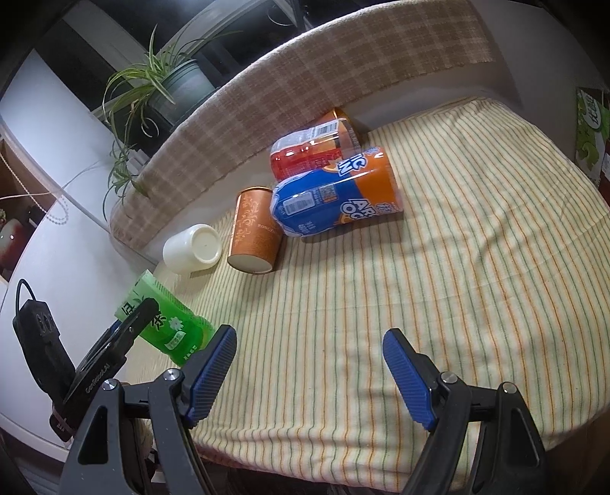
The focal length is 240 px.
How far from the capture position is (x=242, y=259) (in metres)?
0.247

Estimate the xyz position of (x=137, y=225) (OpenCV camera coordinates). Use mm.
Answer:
(-444, -101, 488)

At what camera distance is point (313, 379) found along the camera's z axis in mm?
174

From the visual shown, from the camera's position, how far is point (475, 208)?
0.165 metres

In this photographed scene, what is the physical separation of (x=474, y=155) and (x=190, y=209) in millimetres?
523

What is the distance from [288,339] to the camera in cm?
20.8

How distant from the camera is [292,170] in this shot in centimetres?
25.9

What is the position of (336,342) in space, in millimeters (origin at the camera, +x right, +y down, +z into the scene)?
(23, 63, 182)

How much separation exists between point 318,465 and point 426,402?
4.91 inches

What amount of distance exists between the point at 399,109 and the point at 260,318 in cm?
36.2

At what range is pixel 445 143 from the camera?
218mm

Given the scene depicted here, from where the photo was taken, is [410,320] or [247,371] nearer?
[410,320]

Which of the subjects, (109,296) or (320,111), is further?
(109,296)

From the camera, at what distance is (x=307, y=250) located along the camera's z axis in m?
0.260

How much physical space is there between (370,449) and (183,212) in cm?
53.8

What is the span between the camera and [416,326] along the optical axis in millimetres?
153

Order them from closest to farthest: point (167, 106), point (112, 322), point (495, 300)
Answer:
point (495, 300) → point (167, 106) → point (112, 322)

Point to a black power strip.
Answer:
(38, 342)
